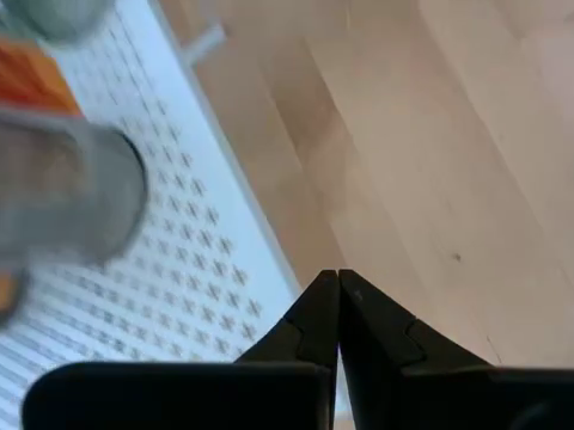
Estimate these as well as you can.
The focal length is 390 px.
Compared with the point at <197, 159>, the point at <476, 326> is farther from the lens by 89 mm.
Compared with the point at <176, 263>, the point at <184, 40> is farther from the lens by 199 mm.
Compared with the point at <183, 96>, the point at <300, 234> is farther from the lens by 137 mm.
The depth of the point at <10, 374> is 229 mm.
